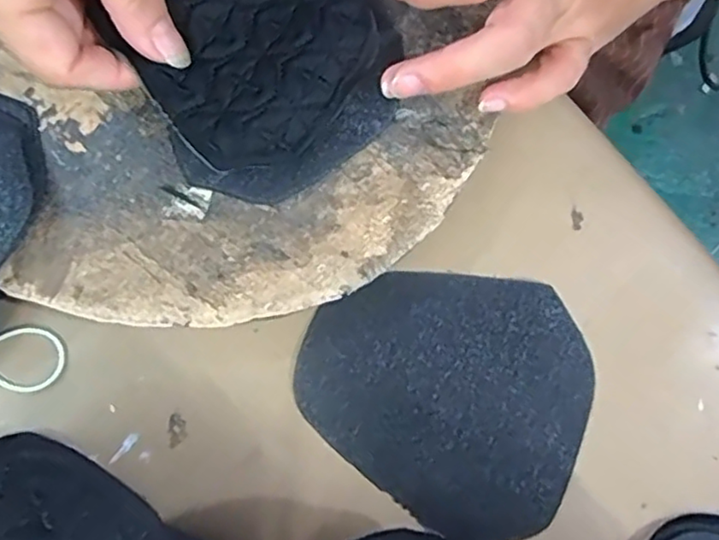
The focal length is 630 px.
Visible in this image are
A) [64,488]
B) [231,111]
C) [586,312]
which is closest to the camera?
[64,488]

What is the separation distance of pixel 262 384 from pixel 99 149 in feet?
0.36

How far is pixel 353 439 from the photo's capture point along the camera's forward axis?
25.1cm

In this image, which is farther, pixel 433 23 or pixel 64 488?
pixel 433 23

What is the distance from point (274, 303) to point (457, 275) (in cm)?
7.5

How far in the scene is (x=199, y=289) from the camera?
0.787 feet

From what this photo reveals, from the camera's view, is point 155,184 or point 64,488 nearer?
point 64,488

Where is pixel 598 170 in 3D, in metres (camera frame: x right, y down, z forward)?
(0.103, -0.044, 0.269)

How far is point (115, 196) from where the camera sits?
241 mm

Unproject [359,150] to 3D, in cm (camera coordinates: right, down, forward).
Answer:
(0.0, -4.9, 24.7)

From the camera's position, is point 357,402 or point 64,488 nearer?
point 64,488

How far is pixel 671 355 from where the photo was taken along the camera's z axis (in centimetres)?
26.1

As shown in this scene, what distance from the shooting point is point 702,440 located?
0.26 metres

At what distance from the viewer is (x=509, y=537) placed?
252mm

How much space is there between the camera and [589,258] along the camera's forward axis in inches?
10.29

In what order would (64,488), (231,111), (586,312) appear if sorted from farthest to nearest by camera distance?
(586,312) → (231,111) → (64,488)

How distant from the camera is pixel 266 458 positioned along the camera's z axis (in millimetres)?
251

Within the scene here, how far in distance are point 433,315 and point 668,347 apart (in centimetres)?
9.7

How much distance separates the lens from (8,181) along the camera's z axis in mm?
229

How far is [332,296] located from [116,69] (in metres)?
0.12

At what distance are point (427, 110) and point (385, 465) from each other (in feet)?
0.45

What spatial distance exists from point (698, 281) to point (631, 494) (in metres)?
0.09

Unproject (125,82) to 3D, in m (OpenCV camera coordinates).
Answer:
(-0.088, -0.071, 0.228)
